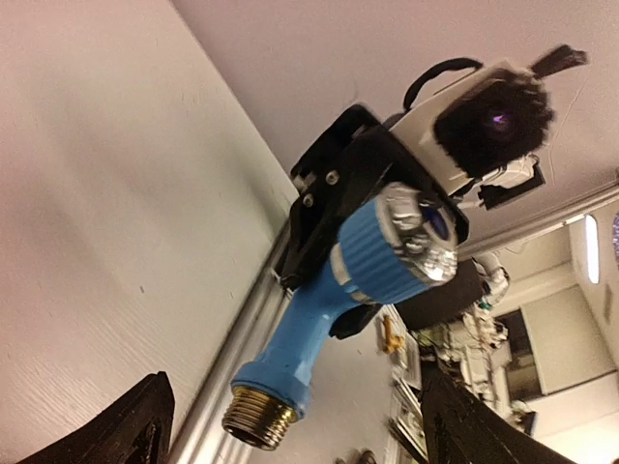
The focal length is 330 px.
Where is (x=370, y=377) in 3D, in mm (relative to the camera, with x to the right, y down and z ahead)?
(159, 344, 685)

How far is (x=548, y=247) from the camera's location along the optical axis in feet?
14.054

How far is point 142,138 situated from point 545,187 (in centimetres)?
79.2

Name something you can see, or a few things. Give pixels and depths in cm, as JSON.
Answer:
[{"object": "faucet", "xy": [319, 309], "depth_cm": 11.9}]

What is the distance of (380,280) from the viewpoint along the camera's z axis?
102mm

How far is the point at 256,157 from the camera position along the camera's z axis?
63.1 cm

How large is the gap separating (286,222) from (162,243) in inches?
11.77

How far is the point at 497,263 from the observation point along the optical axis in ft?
5.934

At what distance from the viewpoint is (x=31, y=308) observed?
217 mm

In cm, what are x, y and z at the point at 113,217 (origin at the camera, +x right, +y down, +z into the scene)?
(-20.9, -0.9, 32.7)

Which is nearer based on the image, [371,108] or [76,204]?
[76,204]

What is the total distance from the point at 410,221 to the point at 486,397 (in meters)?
2.568

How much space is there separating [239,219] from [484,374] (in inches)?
95.45

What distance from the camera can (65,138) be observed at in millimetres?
296

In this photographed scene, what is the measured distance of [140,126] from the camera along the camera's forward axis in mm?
402

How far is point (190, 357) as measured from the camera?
13.72 inches

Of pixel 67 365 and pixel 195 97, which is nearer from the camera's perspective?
pixel 67 365

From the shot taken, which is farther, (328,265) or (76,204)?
(76,204)
